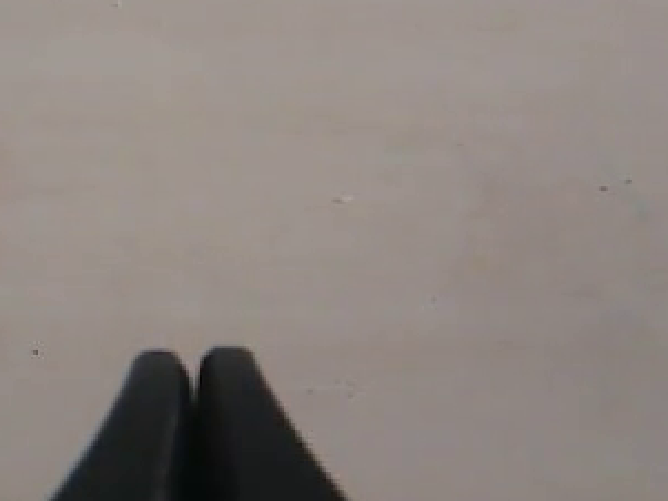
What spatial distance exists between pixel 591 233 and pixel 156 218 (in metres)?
0.17

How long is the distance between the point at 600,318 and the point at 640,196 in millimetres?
77

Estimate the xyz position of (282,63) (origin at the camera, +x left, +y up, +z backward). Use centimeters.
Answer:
(2.4, 8.9, -51.4)

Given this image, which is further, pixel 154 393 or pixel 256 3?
pixel 256 3

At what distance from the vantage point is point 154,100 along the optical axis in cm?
48.1

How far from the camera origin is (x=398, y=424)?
35.5 cm

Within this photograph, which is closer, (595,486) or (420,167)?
(595,486)

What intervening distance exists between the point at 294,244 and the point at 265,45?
0.15m

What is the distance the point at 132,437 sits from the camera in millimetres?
95

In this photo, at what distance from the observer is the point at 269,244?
1.357ft

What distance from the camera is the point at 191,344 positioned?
37.1cm

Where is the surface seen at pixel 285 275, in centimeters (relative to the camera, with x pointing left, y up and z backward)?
(1.8, -0.9, -40.1)

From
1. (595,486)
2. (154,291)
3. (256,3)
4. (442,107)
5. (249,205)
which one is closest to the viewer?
(595,486)

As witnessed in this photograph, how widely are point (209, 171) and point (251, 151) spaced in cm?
2.3

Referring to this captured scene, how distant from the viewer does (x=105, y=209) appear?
0.42 m

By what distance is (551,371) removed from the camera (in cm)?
37.8

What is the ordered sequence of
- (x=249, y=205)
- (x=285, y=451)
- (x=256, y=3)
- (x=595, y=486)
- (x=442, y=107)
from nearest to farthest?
(x=285, y=451) < (x=595, y=486) < (x=249, y=205) < (x=442, y=107) < (x=256, y=3)

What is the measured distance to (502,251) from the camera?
422mm

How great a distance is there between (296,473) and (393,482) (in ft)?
0.82

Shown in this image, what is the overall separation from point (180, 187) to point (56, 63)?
0.11 m

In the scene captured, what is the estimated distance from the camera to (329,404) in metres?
0.36

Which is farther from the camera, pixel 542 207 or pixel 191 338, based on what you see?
pixel 542 207

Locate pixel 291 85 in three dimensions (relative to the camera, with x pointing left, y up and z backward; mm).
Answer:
(19, 76, -499)
